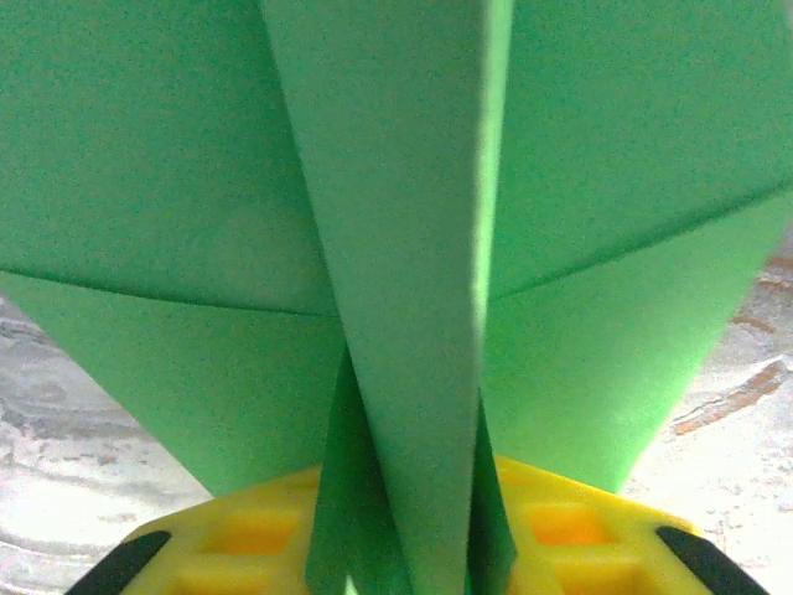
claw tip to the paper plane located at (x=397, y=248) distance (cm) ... 5.7
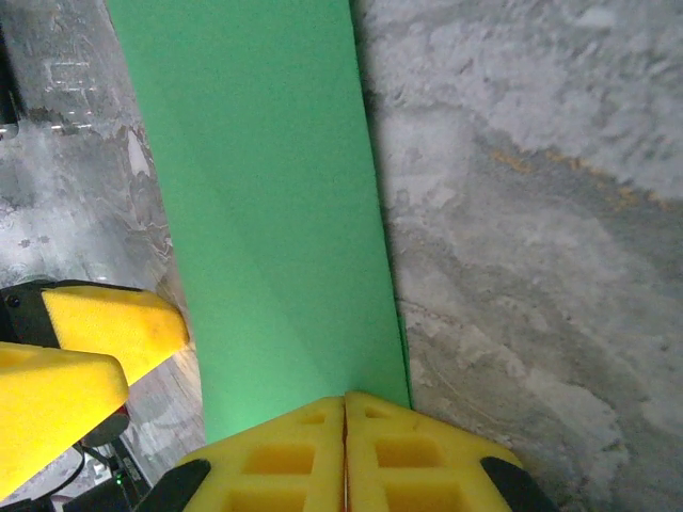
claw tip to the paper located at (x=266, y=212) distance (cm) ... 4.9
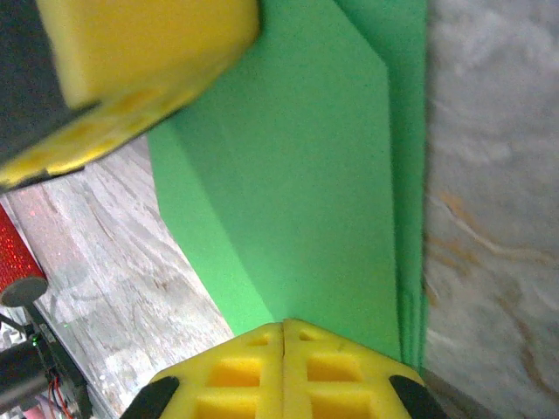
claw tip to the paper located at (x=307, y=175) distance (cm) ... 4.7
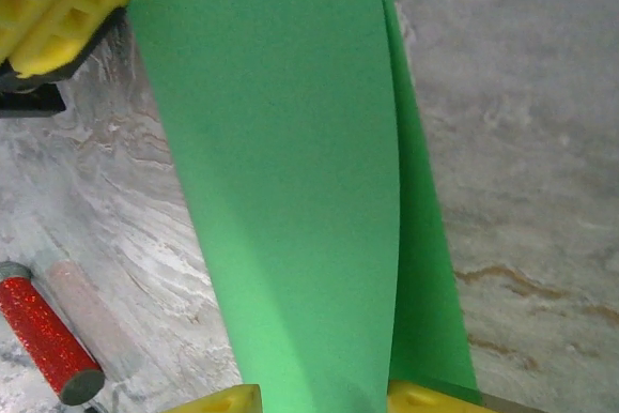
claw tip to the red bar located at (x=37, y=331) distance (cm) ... 41.9
